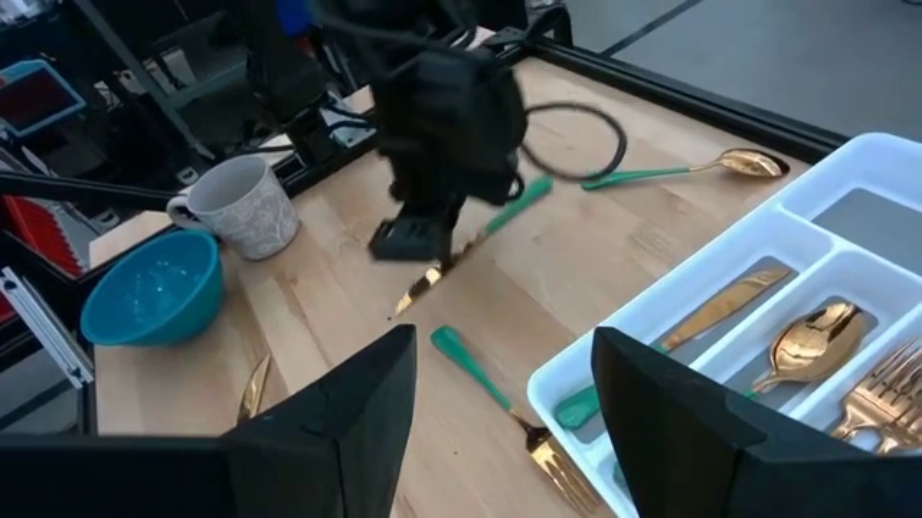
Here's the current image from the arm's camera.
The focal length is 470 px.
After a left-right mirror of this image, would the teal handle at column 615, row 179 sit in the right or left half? left
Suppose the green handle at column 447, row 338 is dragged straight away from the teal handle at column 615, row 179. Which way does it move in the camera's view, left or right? left
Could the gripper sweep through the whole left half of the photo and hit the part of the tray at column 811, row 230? no
